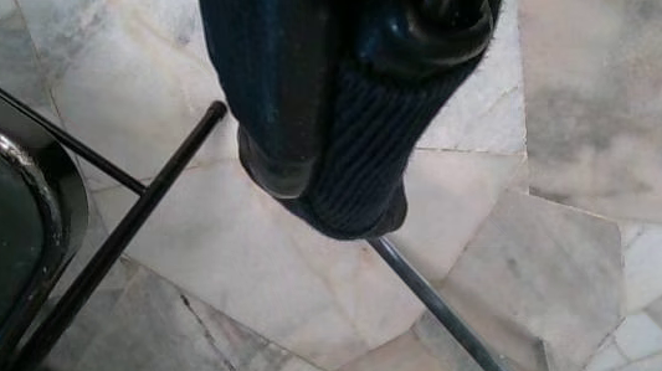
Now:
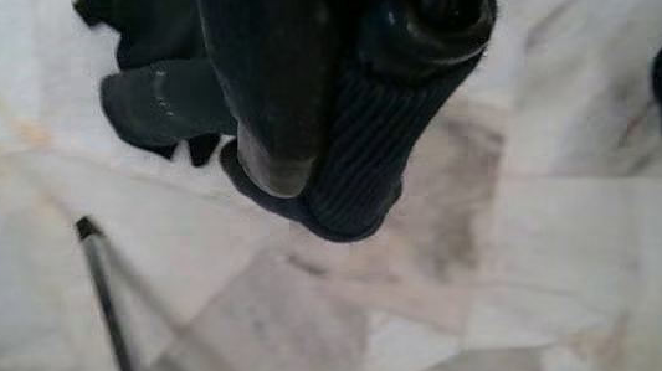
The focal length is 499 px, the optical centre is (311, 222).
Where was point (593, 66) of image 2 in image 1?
out of view
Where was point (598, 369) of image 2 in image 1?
out of view
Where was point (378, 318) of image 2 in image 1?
[632, 231]
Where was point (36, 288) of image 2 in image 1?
[308, 270]
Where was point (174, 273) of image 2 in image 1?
[426, 230]
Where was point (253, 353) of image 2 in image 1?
[510, 290]
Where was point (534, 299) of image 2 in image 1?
out of view
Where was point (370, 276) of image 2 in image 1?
[617, 189]
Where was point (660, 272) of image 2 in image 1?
out of view
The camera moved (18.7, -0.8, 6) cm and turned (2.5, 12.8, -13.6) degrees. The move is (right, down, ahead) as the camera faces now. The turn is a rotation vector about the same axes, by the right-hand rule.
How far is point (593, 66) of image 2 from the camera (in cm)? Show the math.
In image 1: out of view, so can't triangulate
Depth ≈ 70.6 cm
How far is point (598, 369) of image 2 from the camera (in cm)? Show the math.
In image 1: out of view, so can't triangulate
Depth ≈ 89.4 cm
